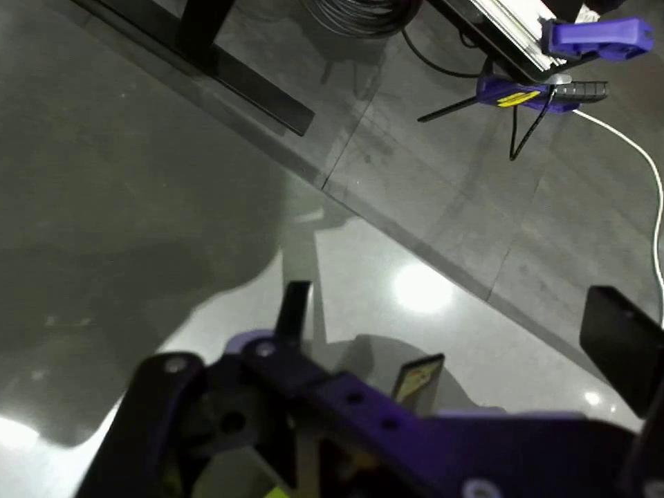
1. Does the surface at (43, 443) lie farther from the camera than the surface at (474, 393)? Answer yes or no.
No
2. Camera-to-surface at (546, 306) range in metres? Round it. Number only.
1.57
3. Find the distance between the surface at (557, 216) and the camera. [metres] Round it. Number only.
1.59
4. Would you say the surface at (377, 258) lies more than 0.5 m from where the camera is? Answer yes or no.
No
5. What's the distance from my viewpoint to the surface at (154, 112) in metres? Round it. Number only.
0.23
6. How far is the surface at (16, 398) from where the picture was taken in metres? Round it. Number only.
0.21
